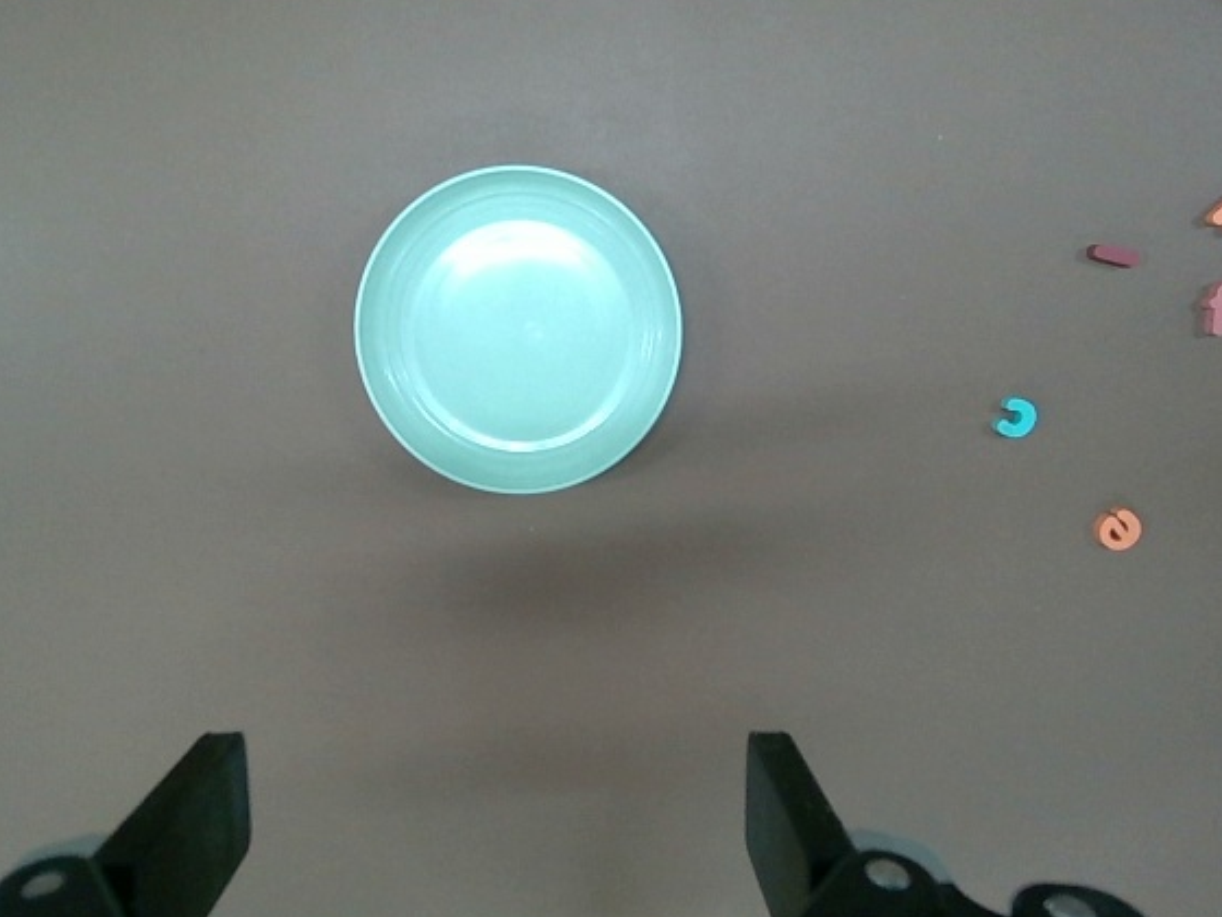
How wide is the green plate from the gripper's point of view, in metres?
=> 0.199 metres
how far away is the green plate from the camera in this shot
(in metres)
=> About 0.525 metres from the camera.
